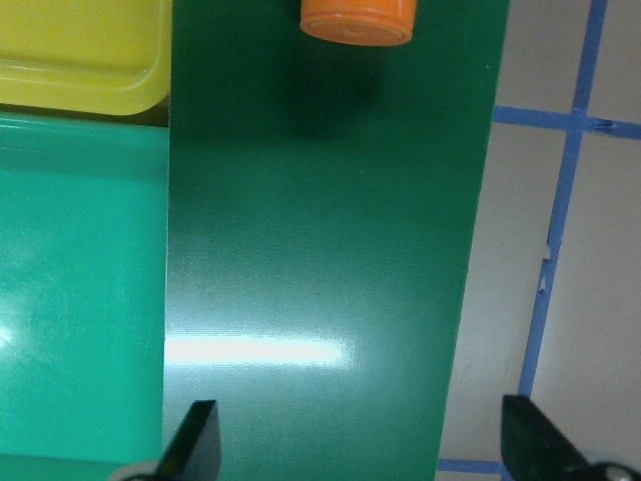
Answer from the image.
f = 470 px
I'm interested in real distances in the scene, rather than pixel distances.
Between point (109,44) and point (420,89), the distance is 184 millimetres.
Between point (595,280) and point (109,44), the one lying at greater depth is point (595,280).
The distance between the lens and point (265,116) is 215 millimetres.
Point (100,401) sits 315 millimetres from the camera.
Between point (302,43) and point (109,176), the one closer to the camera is point (302,43).
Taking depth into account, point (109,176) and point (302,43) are 151 millimetres apart.
